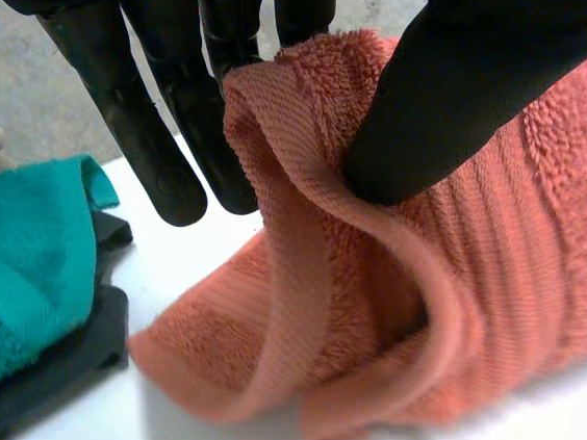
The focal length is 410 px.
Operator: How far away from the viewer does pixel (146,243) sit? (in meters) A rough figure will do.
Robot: 0.30 meters or so.
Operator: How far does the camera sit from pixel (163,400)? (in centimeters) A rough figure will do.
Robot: Around 17 centimeters.
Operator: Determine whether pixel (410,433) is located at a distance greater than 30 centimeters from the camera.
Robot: No.
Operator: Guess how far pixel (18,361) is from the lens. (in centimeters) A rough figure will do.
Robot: About 17 centimeters from the camera.
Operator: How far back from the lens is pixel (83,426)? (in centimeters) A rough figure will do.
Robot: Close to 17 centimeters.
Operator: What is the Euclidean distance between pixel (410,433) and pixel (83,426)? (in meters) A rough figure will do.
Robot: About 0.13 meters apart.
